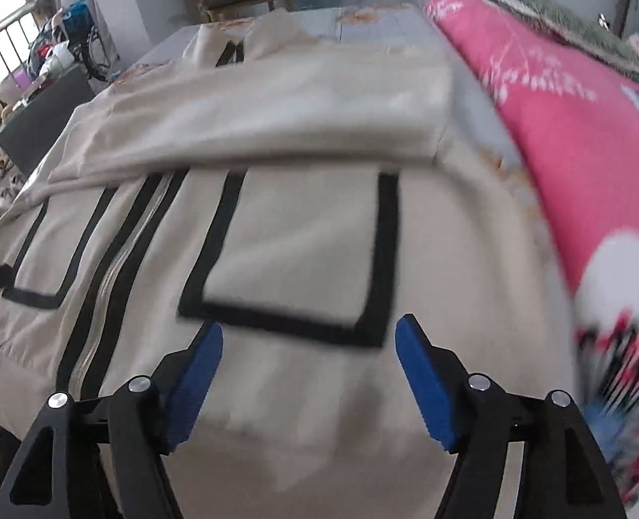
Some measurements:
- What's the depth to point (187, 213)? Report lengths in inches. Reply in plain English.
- It's about 8 inches away.
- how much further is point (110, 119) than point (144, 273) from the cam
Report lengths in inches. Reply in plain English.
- About 3 inches.
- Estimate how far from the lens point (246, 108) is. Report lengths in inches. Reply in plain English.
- Depth: 10 inches.
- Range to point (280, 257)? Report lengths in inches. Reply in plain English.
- Somewhere near 7 inches.
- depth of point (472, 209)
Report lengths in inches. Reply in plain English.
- Estimated at 7 inches.
